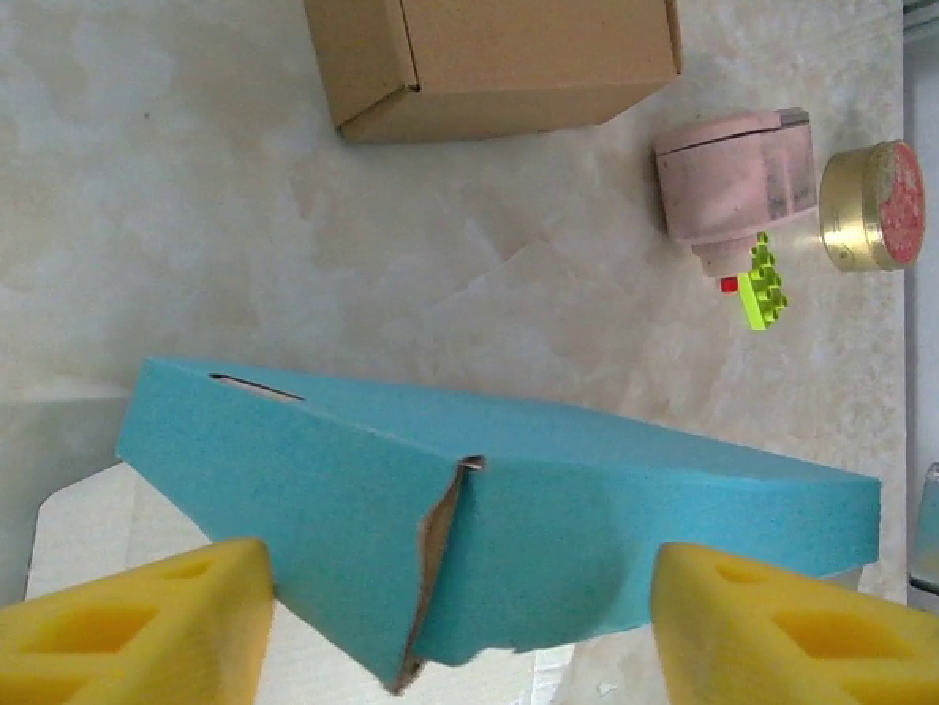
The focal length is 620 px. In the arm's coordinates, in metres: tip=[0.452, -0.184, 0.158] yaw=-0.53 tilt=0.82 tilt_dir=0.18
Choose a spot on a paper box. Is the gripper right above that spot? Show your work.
Paper box: at (433, 48)
Spot straight below the gripper: (462, 572)
Gap right in the image ~ 0.054 m, ignoring height (the point only appears left of the landing spot because of the viewpoint)
Gap up in the image ~ 0.132 m
Image right, in the arm's axes = (cos(yaw), sin(yaw)) = (cos(-0.53), sin(-0.53)) = (0.863, -0.506)
Image up, in the arm's axes = (-sin(yaw), cos(yaw)) = (0.506, 0.863)
Move = gap right * image right + gap up * image up = 0.054 * (0.863, -0.506) + 0.132 * (0.506, 0.863) = (0.113, 0.087) m
Goal = tip + move = (0.452, -0.184) + (0.113, 0.087) = (0.565, -0.097) m
Length of the move = sqrt(0.113**2 + 0.087**2) = 0.143 m
Lined up (within 0.02 m)? 0.143 >= 0.02, so no
